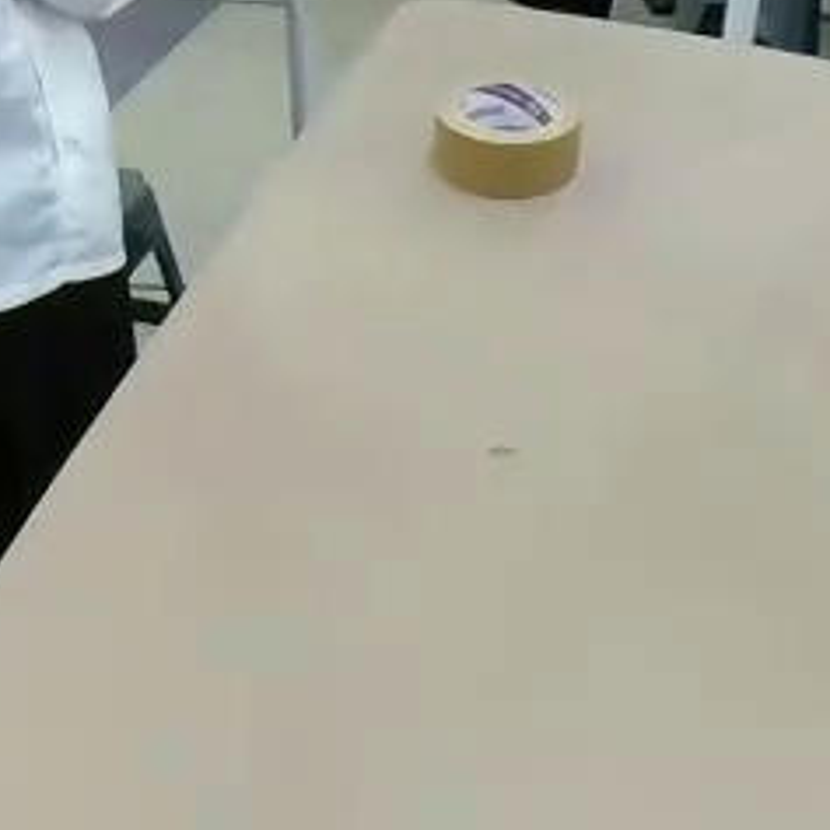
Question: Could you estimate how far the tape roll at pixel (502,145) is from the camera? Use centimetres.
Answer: Looks like 88.3 cm.

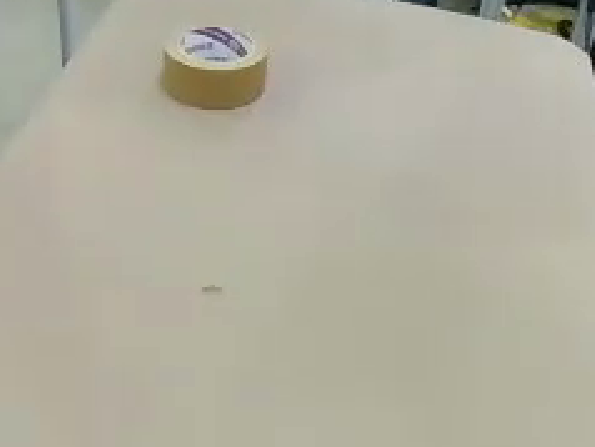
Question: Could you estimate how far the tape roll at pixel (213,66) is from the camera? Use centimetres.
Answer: Looks like 88.4 cm.

